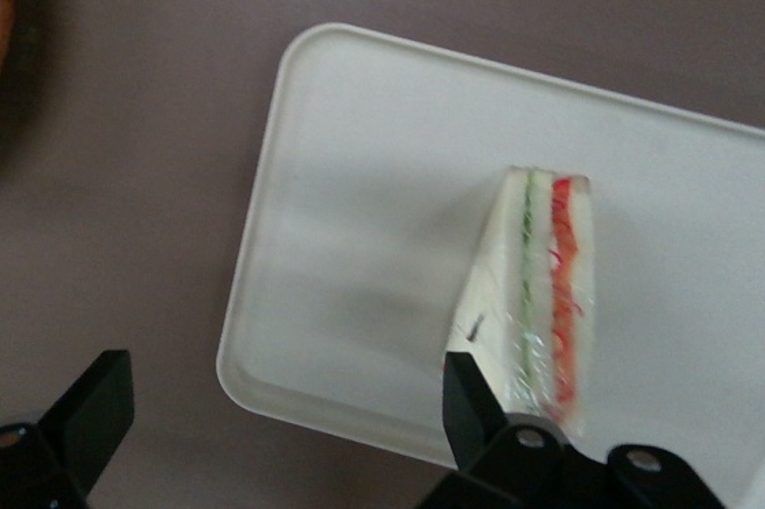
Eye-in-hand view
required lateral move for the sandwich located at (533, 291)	right
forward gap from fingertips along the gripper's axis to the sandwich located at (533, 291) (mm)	88
